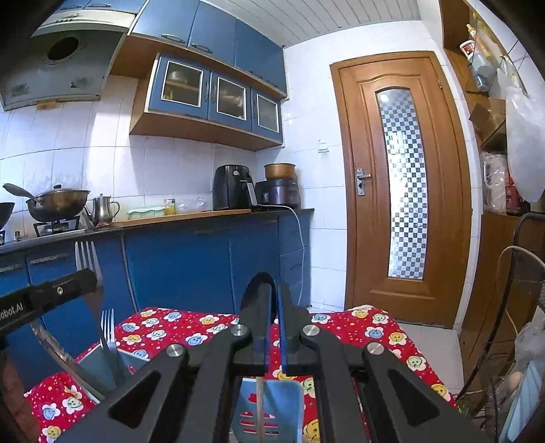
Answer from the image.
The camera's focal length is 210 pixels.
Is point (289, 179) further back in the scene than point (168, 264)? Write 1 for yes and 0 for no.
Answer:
1
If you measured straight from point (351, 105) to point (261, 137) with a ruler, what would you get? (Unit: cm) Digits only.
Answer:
69.9
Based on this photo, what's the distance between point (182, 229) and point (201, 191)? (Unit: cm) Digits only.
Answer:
68.9
